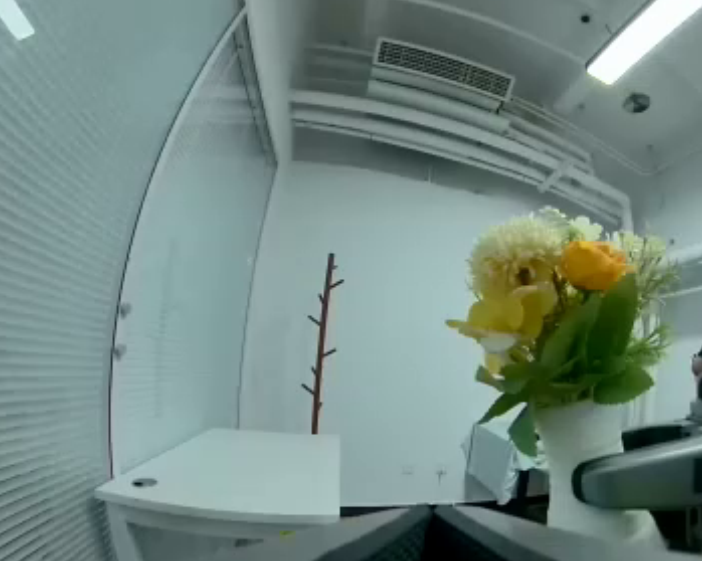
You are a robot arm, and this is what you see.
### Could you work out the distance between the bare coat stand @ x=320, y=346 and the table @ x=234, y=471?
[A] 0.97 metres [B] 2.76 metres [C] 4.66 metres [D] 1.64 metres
[A] 0.97 metres

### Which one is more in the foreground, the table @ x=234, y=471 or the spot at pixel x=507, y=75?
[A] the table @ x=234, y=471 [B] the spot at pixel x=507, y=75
[A] the table @ x=234, y=471

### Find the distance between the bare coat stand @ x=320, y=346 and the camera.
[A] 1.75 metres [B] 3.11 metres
[A] 1.75 metres

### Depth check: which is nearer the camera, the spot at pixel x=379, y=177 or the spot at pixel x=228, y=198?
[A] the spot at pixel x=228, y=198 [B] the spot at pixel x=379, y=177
[A] the spot at pixel x=228, y=198

